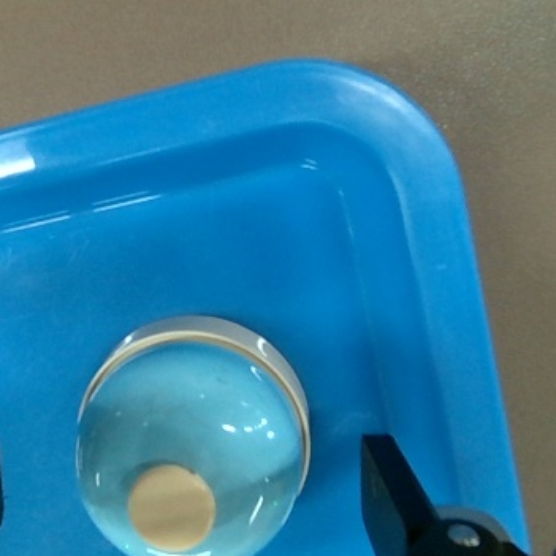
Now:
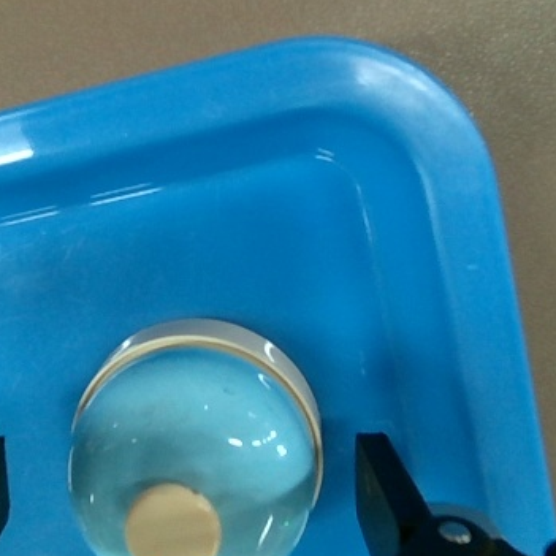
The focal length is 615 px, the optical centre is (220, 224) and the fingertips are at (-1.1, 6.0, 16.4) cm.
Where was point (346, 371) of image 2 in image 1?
[331, 363]
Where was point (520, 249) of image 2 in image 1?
[491, 250]
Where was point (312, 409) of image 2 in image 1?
[300, 398]
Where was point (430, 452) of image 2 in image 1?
[408, 436]
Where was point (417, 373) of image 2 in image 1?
[394, 363]
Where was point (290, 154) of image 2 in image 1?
[279, 163]
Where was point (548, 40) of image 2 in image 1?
[515, 58]
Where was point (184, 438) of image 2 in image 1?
[182, 424]
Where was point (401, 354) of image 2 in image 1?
[380, 346]
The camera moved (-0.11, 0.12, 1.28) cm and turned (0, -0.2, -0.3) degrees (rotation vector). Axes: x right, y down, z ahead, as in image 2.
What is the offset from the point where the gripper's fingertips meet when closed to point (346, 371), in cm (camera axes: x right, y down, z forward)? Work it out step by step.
In image 1: (331, 363)
Lens distortion: small
Without the rotation = (331, 363) rotated by (0, 0.2, 0.3) degrees = (332, 364)
Shift in x = 332 − 346 = -14 px
Pixels from centre = 332 − 220 = 112 px
Depth = (focal length × move right − pixels from centre × move ahead) ÷ shift = (615 × (-0.11) − 112 × 1.28) ÷ (-14) = (-67.65 − 143.36) ÷ (-14) = -211.01 ÷ (-14) = 15.1 cm
Right of the camera = (x − centre x) × depth ÷ focal length = (346 − 220) × 15.1 ÷ 615 = 3.1 cm
Down from the camera = (y − centre y) × depth ÷ focal length = (371 − 224) × 15.1 ÷ 615 = 3.6 cm
From the fingertips = (right, down, depth) − fingertips = (3.1, 3.6, 15.1) − (-1.1, 6.0, 16.4) = (4.2, -2.4, -1.3) cm
If I closed now, would that point be between the fingertips? no
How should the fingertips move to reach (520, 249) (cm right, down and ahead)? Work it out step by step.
In image 1: (491, 250)
Lens distortion: small
Without the rotation = (491, 250) rotated by (0, 0.2, 0.3) degrees = (493, 251)
Shift in x = 493 − 520 = -27 px
Pixels from centre = 493 − 220 = 273 px
Depth = (focal length × move right − pixels from centre × move ahead) ÷ shift = (615 × (-0.11) − 273 × 1.28) ÷ (-27) = (-67.65 − 349.44) ÷ (-27) = -417.09 ÷ (-27) = 15.4 cm
Right of the camera = (x − centre x) × depth ÷ focal length = (520 − 220) × 15.4 ÷ 615 = 7.5 cm
Down from the camera = (y − centre y) × depth ÷ focal length = (249 − 224) × 15.4 ÷ 615 = 0.6 cm
From the fingertips = (right, down, depth) − fingertips = (7.5, 0.6, 15.4) − (-1.1, 6.0, 16.4) = (8.6, -5.4, -1.0) cm
If I closed now, would that point be between the fingertips? no
